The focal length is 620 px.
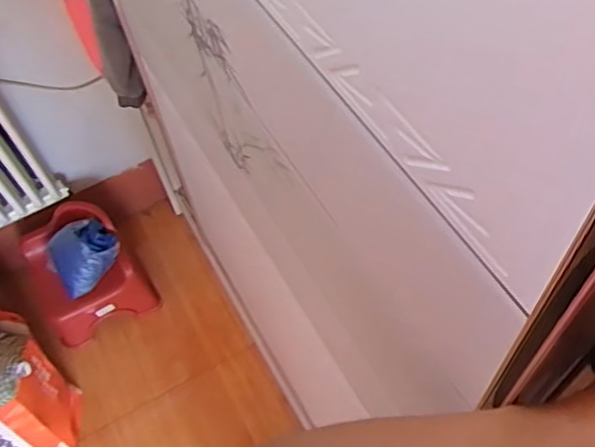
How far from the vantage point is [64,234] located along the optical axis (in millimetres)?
1588

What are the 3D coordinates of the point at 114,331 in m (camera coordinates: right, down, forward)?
(-0.498, 0.294, 1.674)

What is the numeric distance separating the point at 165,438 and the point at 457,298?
1.184m

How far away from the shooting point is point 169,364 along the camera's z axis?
164.2cm

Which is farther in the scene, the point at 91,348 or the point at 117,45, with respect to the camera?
the point at 91,348

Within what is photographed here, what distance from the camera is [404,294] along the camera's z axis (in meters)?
0.721

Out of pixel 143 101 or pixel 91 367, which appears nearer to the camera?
pixel 143 101

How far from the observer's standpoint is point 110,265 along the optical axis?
162.4 centimetres

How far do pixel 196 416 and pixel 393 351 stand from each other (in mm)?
1061

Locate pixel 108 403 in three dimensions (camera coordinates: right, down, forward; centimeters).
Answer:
(-49.3, 47.0, 160.4)

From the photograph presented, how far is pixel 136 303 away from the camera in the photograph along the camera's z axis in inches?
66.13

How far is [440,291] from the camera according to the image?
2.331 ft

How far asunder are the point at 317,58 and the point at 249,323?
4.465ft

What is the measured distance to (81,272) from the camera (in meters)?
1.577

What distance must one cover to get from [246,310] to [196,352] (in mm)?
172

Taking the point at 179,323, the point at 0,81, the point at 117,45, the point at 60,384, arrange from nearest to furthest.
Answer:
the point at 117,45 → the point at 0,81 → the point at 60,384 → the point at 179,323

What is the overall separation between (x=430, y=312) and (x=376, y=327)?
67 millimetres

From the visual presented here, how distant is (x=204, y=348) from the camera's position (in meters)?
1.658

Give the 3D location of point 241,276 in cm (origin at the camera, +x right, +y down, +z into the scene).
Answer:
(-15.2, 14.2, 166.6)

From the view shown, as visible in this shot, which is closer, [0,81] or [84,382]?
[0,81]

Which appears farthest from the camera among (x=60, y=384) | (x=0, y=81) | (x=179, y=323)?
(x=179, y=323)

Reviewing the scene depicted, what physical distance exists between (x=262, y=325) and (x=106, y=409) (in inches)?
17.87

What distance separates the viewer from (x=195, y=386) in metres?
1.649
